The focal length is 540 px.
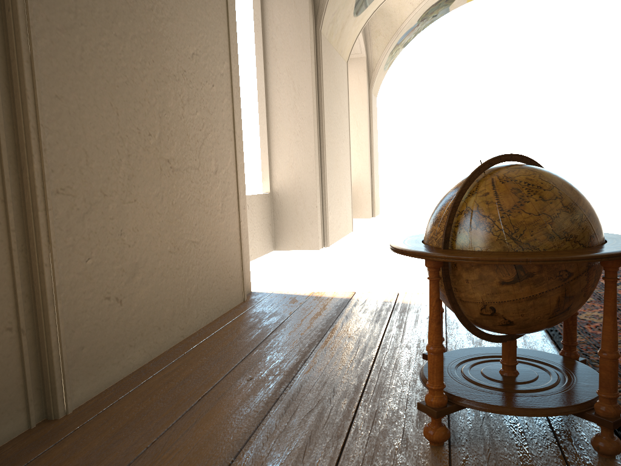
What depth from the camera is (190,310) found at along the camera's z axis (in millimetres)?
4883

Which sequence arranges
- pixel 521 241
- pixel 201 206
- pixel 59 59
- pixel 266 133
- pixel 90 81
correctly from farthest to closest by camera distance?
pixel 266 133 > pixel 201 206 > pixel 90 81 > pixel 59 59 > pixel 521 241

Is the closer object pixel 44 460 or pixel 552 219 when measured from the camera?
pixel 552 219

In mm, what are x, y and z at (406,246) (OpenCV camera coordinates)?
(497, 15, 2798)

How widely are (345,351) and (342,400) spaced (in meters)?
0.95

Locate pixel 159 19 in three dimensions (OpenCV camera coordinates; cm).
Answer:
(-124, -184, 441)

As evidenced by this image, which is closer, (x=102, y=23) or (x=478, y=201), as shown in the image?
(x=478, y=201)

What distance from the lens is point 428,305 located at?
5.63m

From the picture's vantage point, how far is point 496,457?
2.56 m

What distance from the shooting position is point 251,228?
939 cm

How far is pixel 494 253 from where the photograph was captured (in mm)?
2419

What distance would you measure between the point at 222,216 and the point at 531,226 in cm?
370

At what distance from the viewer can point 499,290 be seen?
8.32ft

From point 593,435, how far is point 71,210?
320 centimetres

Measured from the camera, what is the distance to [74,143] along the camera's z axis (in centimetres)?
337

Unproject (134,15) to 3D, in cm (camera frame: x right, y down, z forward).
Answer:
(-132, -172, 405)

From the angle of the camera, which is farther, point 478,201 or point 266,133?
point 266,133

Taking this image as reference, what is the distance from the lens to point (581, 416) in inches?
101

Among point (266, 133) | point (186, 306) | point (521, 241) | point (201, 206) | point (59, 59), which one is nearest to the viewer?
point (521, 241)

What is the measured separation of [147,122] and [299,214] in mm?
6298

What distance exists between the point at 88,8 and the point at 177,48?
123 cm

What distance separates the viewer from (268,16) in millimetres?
10075

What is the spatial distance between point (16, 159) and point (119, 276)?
1.10 metres
